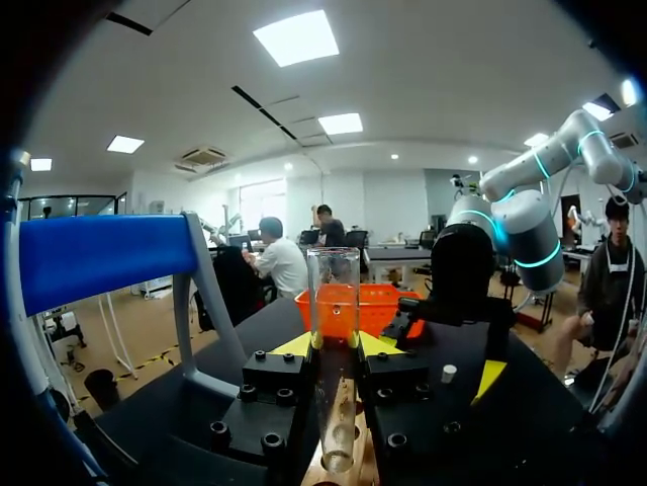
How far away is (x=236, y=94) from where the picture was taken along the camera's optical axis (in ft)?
5.769

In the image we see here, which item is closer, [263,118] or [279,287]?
[279,287]

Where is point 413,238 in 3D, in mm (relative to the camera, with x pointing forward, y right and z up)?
(5016, 1952, 375)

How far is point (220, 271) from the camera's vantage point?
115.7 cm

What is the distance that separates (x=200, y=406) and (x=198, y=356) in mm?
154

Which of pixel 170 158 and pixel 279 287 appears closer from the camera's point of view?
pixel 279 287

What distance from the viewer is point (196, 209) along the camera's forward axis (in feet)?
14.540

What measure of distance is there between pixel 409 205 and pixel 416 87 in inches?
133.00

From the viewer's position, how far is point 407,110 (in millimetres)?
2367

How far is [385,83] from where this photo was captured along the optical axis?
5.891 ft

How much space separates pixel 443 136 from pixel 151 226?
4.107 metres

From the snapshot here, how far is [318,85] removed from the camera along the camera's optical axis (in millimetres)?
1856

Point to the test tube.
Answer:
[334,295]

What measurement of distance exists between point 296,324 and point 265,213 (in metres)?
5.536

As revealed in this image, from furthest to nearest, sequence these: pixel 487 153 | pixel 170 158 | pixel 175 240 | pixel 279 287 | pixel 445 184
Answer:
pixel 445 184 → pixel 487 153 → pixel 170 158 → pixel 279 287 → pixel 175 240

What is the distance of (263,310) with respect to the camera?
0.627 metres

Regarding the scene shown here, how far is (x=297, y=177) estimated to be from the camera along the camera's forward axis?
17.553 feet

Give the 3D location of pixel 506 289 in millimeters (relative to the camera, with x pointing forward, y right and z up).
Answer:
(1912, 2041, -417)
